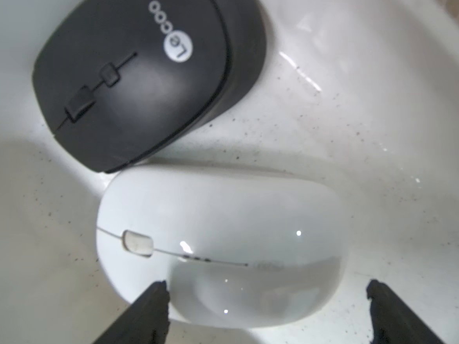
Question: Estimate how much forward motion is left before the fingertips come level with the white logo at (x=178, y=47).
Answer: The fingertips would come level with the white logo at (x=178, y=47) after a forward move of 3.7 cm.

Question: Say whether I should move up or down, in my camera's view, to point at the glossy white oval mouse at (x=222, y=227).
Answer: Going by the hand-eye camera, the hand must shift toward the glossy white oval mouse at (x=222, y=227) up.

Question: How far forward is the glossy white oval mouse at (x=222, y=227), measured from the fingertips along where the gripper points?
Answer: The forward distance from the fingertips along the gripper's axis to the glossy white oval mouse at (x=222, y=227) is 1.6 cm.

